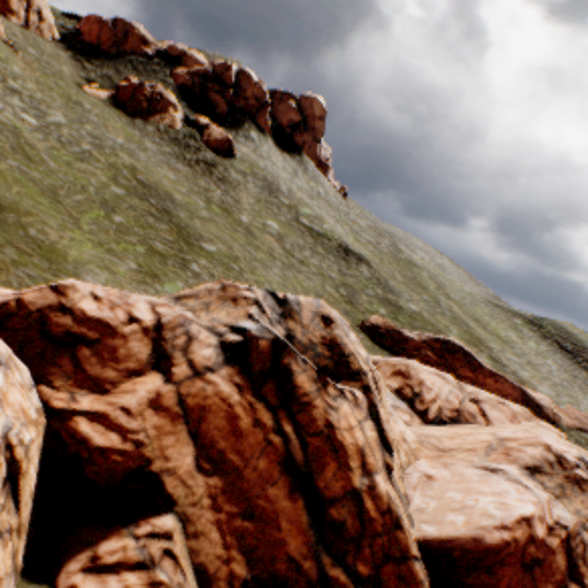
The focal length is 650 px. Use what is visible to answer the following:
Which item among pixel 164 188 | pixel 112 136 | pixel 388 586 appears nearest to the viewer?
pixel 388 586

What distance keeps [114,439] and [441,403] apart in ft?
79.6

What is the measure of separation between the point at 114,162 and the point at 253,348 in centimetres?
3098

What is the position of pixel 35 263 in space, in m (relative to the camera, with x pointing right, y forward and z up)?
(-11.50, 28.83, 1.19)

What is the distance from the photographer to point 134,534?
16.3 meters

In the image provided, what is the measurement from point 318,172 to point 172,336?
60.5 meters

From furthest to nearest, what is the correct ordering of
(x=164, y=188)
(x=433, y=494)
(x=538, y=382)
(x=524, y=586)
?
(x=538, y=382) → (x=164, y=188) → (x=433, y=494) → (x=524, y=586)

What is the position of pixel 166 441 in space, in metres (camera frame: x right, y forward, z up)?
(-3.68, 18.05, -4.29)

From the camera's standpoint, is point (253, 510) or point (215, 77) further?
point (215, 77)

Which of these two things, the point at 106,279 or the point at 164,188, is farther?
the point at 164,188

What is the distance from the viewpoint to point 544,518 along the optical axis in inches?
983

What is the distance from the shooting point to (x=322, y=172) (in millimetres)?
83368

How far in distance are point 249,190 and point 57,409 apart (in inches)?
1757

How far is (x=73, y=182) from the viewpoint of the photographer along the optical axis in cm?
4052

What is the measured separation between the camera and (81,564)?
15.3 meters

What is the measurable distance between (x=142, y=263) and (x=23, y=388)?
20.0 m

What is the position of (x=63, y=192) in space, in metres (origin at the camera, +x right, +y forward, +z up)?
(-13.24, 37.93, 5.53)

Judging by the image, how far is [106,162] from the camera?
154 feet

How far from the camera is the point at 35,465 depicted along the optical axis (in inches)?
630

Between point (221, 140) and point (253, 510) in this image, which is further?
point (221, 140)

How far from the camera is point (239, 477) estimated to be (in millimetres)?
19104

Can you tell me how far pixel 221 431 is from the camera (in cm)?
1932

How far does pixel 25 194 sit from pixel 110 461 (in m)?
21.4
